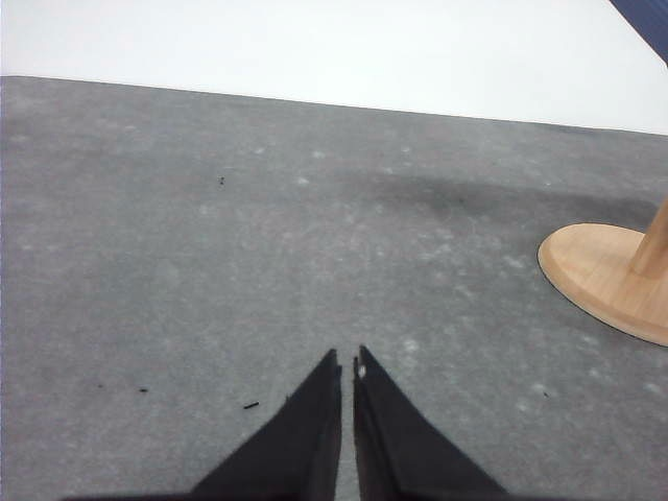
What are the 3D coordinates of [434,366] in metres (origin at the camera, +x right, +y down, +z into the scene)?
(0.052, 0.070, 0.283)

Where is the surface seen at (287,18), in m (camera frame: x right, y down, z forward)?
(-0.081, -0.312, 0.641)

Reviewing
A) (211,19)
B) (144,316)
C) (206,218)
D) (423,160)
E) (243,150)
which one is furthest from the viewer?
(211,19)

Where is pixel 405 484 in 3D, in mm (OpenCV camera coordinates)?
(9, 35, 70)

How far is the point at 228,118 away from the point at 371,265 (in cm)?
34.2

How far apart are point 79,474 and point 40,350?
0.285ft

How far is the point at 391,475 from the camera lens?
2.88 inches

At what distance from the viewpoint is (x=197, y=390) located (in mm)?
249

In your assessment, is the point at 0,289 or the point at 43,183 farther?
the point at 43,183

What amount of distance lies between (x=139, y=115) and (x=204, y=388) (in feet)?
1.44

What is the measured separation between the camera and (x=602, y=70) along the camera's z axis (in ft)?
2.34

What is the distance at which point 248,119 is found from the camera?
1.995ft

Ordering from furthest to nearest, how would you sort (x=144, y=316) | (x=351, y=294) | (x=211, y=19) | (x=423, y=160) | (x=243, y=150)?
(x=211, y=19) → (x=423, y=160) → (x=243, y=150) → (x=351, y=294) → (x=144, y=316)

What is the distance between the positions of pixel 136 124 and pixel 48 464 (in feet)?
1.41

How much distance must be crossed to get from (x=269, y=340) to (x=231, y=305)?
41mm

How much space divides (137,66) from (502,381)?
631 mm

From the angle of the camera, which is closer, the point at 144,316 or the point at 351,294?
the point at 144,316

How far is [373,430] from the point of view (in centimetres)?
8.6

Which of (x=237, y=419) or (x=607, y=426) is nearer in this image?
(x=237, y=419)

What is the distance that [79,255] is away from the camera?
33.4 centimetres

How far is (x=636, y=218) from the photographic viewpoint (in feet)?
1.62

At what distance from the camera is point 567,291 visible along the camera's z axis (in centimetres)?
36.0

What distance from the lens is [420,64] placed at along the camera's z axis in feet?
2.25
